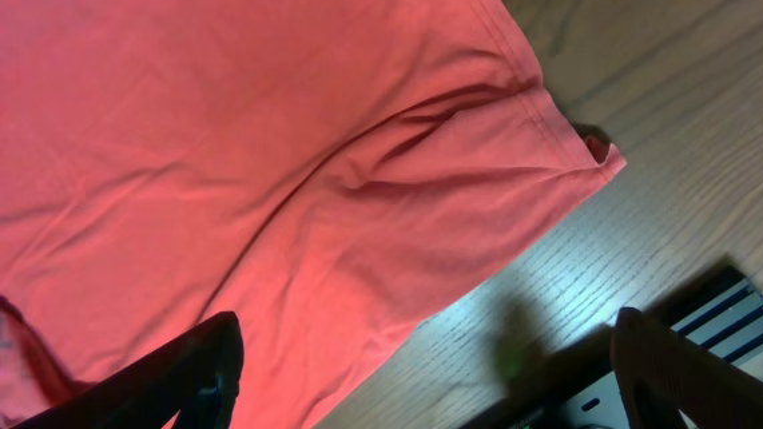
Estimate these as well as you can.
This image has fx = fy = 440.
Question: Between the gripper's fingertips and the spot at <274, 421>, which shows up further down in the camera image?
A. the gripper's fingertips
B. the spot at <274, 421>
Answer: B

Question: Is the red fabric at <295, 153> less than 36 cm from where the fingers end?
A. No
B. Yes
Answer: B

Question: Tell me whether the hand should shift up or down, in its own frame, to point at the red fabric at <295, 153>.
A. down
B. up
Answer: A

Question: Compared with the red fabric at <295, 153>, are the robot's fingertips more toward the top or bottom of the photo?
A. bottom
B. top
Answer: A

